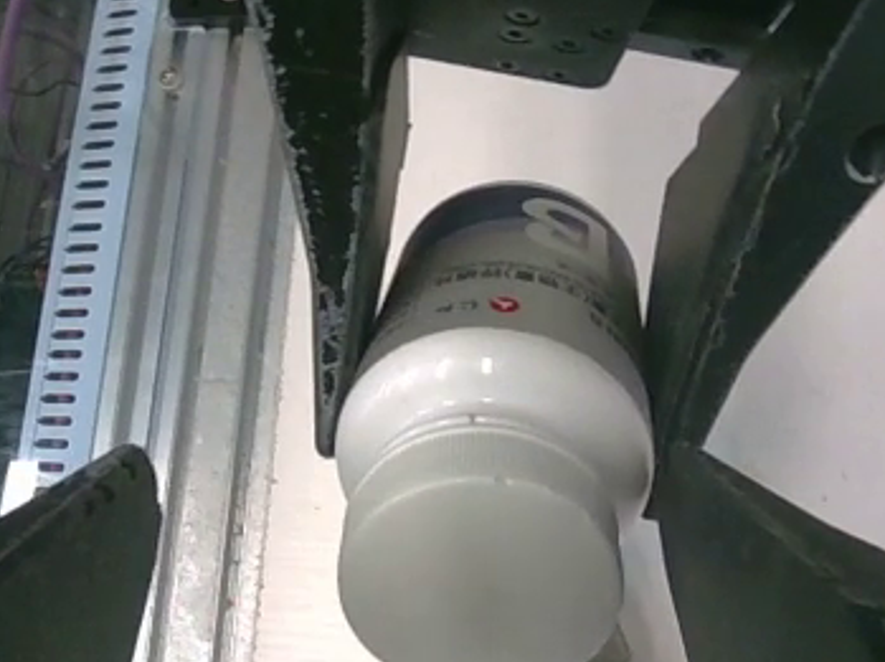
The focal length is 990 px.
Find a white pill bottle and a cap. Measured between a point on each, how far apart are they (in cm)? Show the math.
White pill bottle: pixel (493, 432), depth ≈ 13.4 cm
Cap: pixel (480, 582), depth ≈ 13.3 cm
Gap across the image ≈ 2.0 cm
Depth gap = 13.4 − 13.3 = 0.1 cm
Total distance = √(gap across the image² + depth gap²) = √(2.0² + 0.1²) = 2.0 cm
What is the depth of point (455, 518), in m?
0.128
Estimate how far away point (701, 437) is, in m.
0.163
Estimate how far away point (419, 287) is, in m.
0.164
